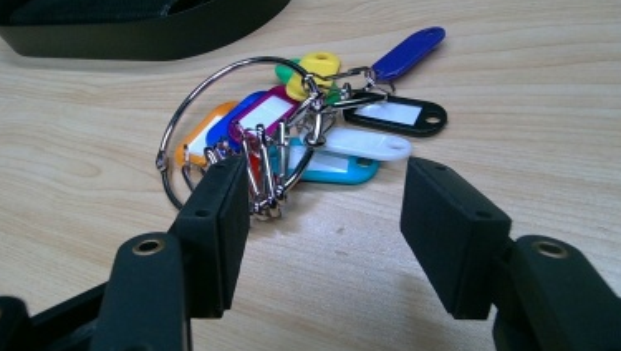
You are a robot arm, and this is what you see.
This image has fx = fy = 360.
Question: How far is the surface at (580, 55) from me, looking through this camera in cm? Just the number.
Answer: 16.6

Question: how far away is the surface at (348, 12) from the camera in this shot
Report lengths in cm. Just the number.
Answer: 22.9

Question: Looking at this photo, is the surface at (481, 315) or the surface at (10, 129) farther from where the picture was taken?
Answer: surface at (10, 129)

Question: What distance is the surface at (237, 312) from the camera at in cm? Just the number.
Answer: 12.6

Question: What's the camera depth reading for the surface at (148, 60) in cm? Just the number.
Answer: 24.6

